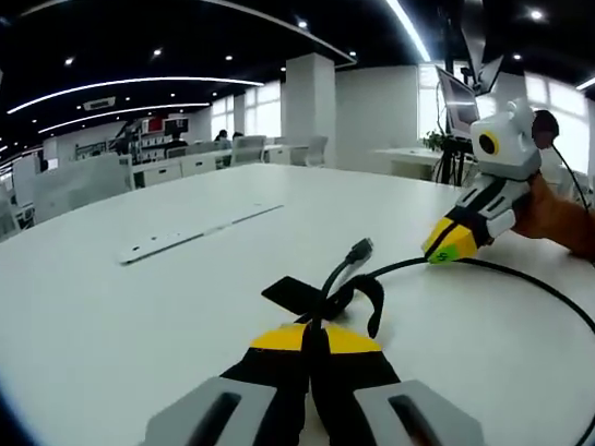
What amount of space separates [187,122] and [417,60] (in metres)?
5.22

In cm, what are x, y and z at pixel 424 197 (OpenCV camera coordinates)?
(28.2, -5.5, 45.9)

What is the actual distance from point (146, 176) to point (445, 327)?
2292 mm

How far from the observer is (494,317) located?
0.12 m

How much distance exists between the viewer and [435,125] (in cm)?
370.8

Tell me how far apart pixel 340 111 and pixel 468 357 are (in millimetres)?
5562

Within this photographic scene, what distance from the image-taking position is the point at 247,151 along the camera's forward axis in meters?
2.45

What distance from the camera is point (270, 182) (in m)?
0.64

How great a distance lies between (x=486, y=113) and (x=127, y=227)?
16.911 feet

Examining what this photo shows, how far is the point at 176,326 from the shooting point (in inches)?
5.75

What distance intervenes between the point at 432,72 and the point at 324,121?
2582mm

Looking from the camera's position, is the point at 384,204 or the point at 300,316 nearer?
the point at 300,316

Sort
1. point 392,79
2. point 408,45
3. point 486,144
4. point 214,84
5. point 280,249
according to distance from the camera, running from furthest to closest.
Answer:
1. point 214,84
2. point 392,79
3. point 408,45
4. point 280,249
5. point 486,144

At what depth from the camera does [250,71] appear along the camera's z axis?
14.957ft

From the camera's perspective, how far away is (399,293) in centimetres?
17.8

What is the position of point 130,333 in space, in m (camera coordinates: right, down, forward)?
(-0.132, 0.087, 0.130)

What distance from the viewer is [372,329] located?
0.12 metres

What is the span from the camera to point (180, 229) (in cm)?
32.4

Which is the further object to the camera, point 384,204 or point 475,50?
point 475,50

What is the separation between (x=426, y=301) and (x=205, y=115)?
7.28m

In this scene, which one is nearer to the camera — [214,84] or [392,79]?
[392,79]

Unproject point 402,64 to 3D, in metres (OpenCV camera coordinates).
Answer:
(2.207, -3.393, 3.708)

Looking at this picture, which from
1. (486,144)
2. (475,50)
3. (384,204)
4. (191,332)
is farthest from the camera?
(475,50)
